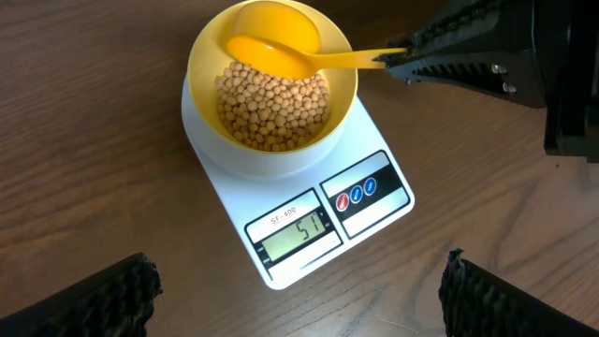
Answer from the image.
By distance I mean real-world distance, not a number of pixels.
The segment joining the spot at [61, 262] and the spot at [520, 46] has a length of 0.334 m.
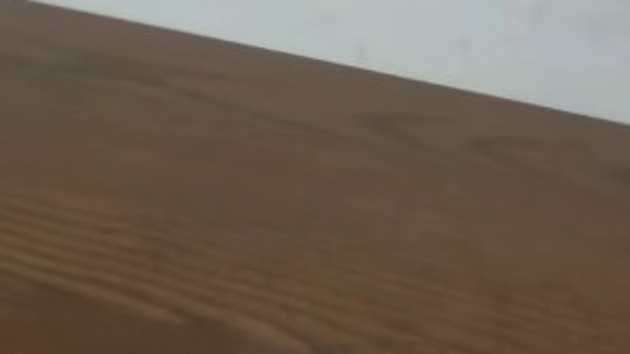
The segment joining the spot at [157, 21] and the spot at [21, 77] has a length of 0.154 m.
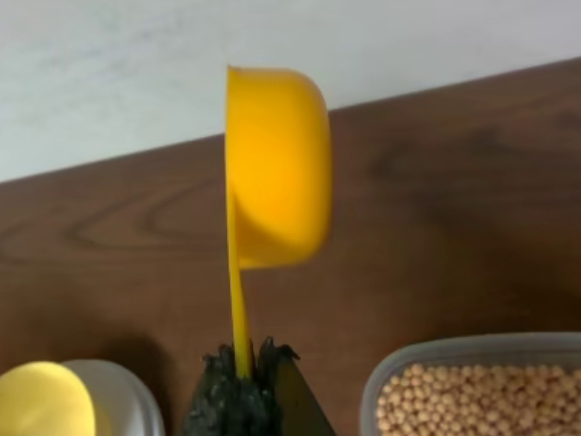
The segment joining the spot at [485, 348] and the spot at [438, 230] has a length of 0.145 m.
